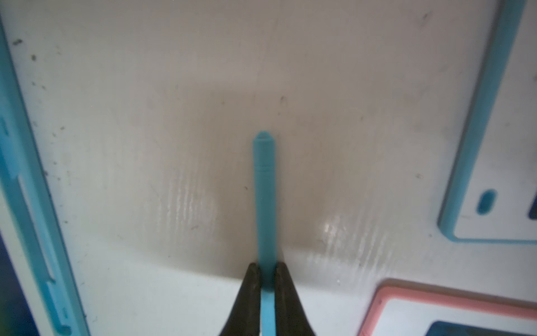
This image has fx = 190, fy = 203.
<question>In the image, to point at the stylus at (265,204), up or down for the end effector? Reply in plain English.</question>
<answer>To face the stylus at (265,204) head-on, the arm should shift in its camera frame up.</answer>
<question>i need the depth for the stylus at (265,204)
Use inches. Reply in plain English.</question>
<answer>The picture puts the stylus at (265,204) at a depth of 3.2 inches.</answer>
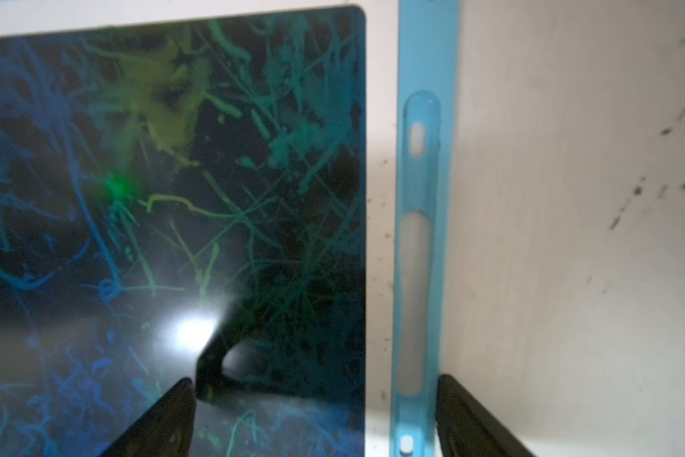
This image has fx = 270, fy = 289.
<question>In the image, to point at the smooth blue plastic groove at (420,177), up or down for the end effector? Reply in plain English.</question>
<answer>To face the smooth blue plastic groove at (420,177) head-on, the arm should shift in its camera frame up.</answer>
<question>i need the depth for the smooth blue plastic groove at (420,177)
Use inches. Reply in plain English.</question>
<answer>The picture puts the smooth blue plastic groove at (420,177) at a depth of 3.2 inches.</answer>
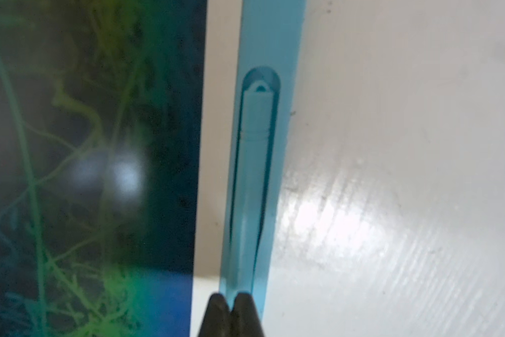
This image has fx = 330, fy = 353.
<question>In the image, to point at the light-blue stylus at (254,155), up or down for the end effector? Reply in plain English.</question>
<answer>To face the light-blue stylus at (254,155) head-on, the arm should shift in its camera frame up.</answer>
<question>i need the depth for the blue-framed writing tablet at (272,5)
Use inches. Reply in plain English.</question>
<answer>The picture puts the blue-framed writing tablet at (272,5) at a depth of 3.2 inches.</answer>
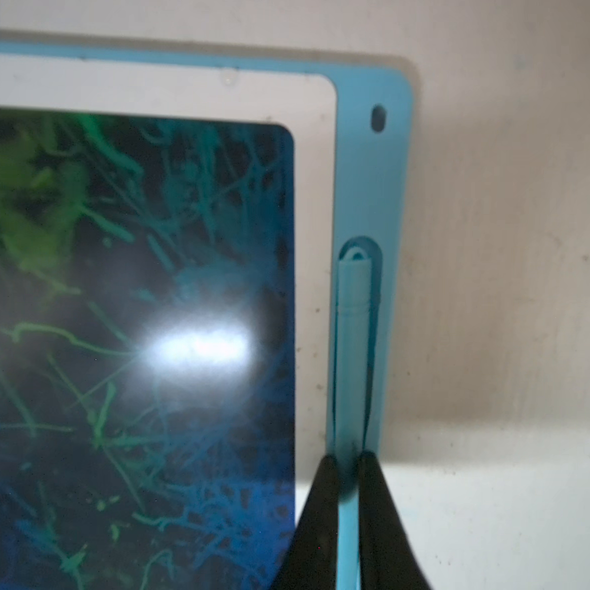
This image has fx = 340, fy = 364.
<question>In the image, to point at the slim pale-blue plastic stylus at (353,353), up or down for the end effector? Reply in plain English.</question>
<answer>To face the slim pale-blue plastic stylus at (353,353) head-on, the arm should shift in its camera frame up.</answer>
<question>i need the depth for the blue-framed writing tablet at (372,171)
Use inches. Reply in plain English.</question>
<answer>The picture puts the blue-framed writing tablet at (372,171) at a depth of 3.0 inches.</answer>
